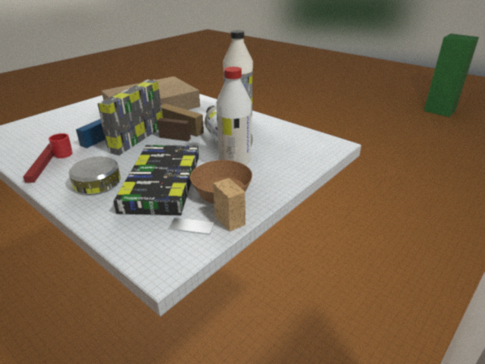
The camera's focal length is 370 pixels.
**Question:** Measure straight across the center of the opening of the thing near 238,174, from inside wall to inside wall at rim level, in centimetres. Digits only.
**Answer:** 10.5

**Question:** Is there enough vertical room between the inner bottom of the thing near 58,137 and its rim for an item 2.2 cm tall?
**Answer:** yes

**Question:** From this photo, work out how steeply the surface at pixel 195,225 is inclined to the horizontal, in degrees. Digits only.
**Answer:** 0

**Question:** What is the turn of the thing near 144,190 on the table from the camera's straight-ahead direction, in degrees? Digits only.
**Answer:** 3

